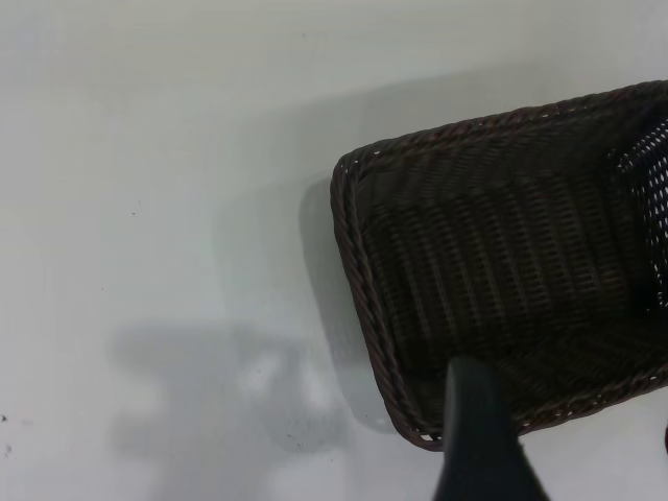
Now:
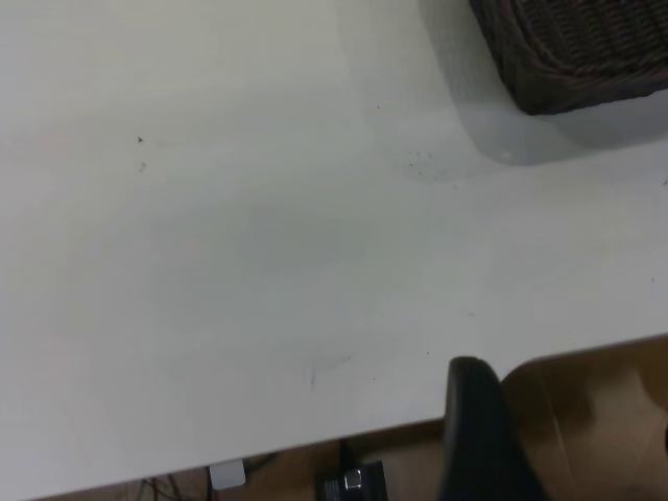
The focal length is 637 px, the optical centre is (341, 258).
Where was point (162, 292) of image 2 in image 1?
out of view
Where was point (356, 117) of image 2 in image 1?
[235, 382]
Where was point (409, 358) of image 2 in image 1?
out of view
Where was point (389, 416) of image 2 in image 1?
out of view
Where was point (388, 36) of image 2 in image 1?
[270, 287]
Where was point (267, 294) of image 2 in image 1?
out of view
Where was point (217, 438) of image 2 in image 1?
out of view
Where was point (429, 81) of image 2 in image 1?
[309, 340]
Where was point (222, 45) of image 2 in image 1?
[91, 299]
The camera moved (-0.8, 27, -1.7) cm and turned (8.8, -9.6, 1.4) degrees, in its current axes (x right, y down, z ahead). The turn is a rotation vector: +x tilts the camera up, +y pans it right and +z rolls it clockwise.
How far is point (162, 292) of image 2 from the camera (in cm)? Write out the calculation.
Match in image 1: out of view, so can't triangulate
Depth ~ 43.4 cm
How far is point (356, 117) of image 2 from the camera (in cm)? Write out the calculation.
Match in image 1: (235, 382)
Lens distortion: small
With the camera's turn undone = (235, 382) rotated by (-8.8, 9.6, -1.4) degrees = (345, 487)
Disparity in y = 487 - 117 = 370 px
Pixels from centre = 487 - 258 = 229 px
Depth = (focal length * move down - pixels from centre * move ahead) / disparity = (637 * 27 - 229 * (-1.7)) / 370 = (17199 - (-389.3)) / 370 = 17588.3 / 370 = 47.5 cm
